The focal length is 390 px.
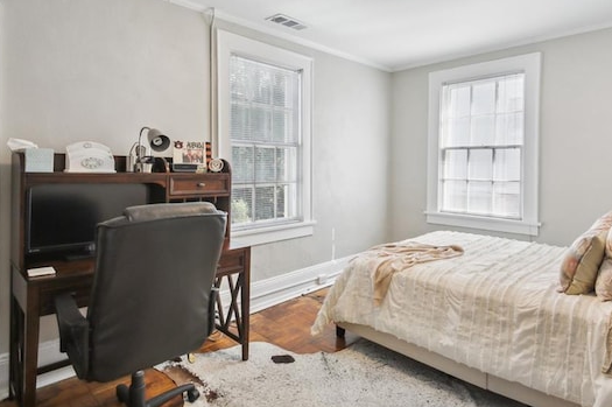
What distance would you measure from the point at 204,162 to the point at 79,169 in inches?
33.3

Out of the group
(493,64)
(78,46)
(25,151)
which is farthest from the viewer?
(493,64)

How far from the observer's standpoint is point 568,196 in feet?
12.2

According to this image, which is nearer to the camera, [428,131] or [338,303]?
[338,303]

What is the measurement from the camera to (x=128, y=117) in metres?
2.68

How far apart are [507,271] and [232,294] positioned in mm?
1800

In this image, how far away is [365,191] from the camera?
472cm

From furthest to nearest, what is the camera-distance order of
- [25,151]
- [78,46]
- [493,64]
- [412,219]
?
[412,219]
[493,64]
[78,46]
[25,151]

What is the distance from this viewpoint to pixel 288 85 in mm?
3850

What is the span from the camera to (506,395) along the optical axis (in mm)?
2005

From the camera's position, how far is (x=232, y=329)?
3.04 m

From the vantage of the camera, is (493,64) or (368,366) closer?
(368,366)

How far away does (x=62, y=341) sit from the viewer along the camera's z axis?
1.58 meters

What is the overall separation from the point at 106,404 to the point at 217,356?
0.71m

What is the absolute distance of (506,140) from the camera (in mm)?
4079

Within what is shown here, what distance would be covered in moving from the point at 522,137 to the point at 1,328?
14.7 ft

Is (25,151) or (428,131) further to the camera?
(428,131)

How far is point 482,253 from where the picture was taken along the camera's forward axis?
2.85 m

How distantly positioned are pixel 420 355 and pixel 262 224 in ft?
6.11

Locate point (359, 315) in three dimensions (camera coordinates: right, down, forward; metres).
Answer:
(0.35, 0.73, 2.57)

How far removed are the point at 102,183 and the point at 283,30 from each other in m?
2.17

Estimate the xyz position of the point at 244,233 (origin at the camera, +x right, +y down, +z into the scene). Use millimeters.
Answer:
(-536, 262, 3411)

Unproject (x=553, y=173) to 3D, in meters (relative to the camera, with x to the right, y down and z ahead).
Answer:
(2.37, -0.29, 3.78)
